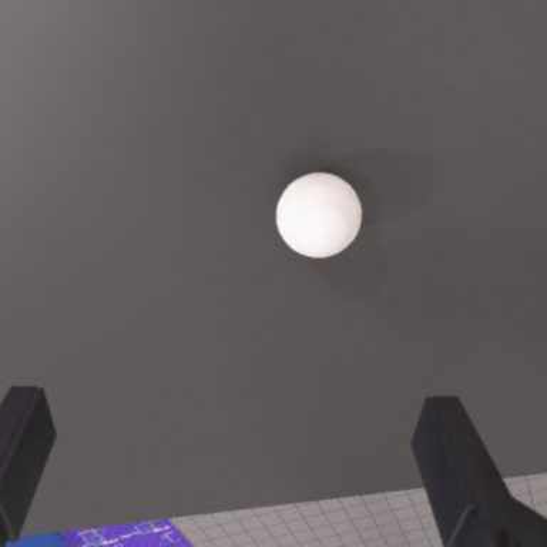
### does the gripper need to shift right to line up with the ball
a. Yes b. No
a. Yes

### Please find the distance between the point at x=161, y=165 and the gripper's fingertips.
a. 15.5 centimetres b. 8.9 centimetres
a. 15.5 centimetres

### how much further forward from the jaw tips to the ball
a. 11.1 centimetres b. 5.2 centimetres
a. 11.1 centimetres

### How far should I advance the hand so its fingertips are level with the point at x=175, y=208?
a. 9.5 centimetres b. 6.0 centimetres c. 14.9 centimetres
c. 14.9 centimetres

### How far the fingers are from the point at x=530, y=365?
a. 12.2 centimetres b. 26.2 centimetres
b. 26.2 centimetres

